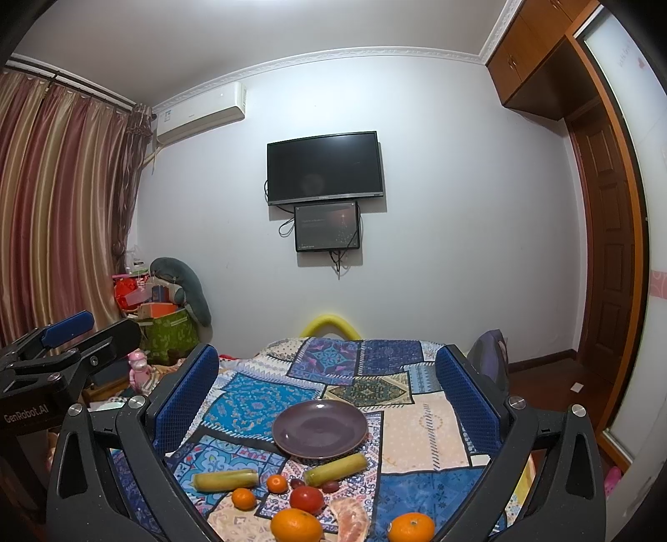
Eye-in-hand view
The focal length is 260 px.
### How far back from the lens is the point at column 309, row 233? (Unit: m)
1.55

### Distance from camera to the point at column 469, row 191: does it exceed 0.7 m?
Yes.

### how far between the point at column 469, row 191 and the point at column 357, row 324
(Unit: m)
1.15

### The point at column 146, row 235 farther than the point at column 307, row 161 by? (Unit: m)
0.32

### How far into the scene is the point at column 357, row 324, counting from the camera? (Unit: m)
1.64

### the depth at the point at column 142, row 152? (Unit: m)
1.70

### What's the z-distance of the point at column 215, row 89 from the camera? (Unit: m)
1.49

